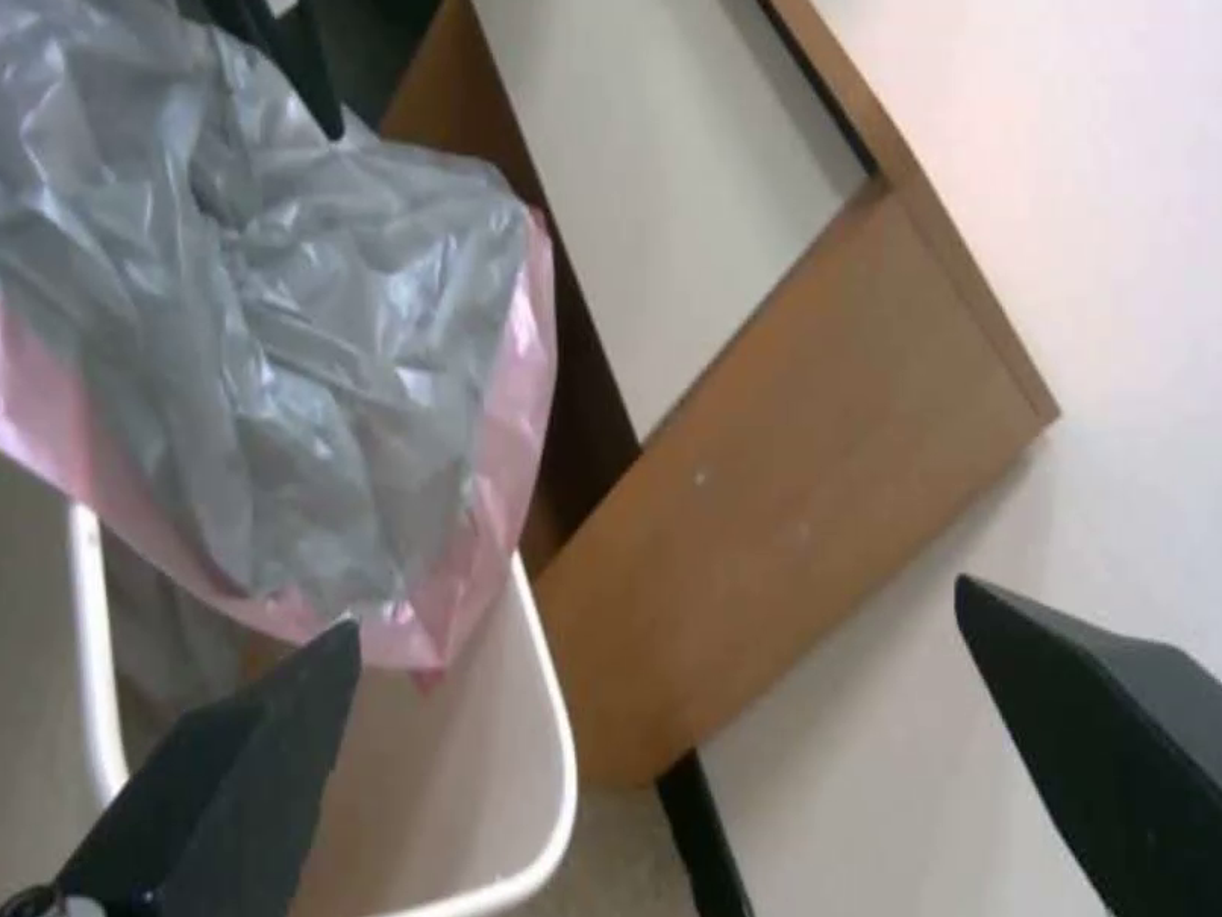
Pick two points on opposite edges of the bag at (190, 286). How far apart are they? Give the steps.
Real span: about 13.5 cm
Edge pixels: (79, 501), (293, 88)
Span in the image = sqrt((293 - 79)^2 + (501 - 88)^2) = 465 px
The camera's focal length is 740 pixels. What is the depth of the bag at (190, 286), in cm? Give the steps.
Depth = focal length * real span / span in the image = 740 * 13.5 / 465 = 21.5 cm
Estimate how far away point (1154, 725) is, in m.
0.081
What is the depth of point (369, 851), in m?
0.311
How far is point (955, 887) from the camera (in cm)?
56.7
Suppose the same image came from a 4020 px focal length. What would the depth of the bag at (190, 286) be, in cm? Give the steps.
Depth = focal length * real span / span in the image = 4020 * 13.5 / 465 = 116.7 cm
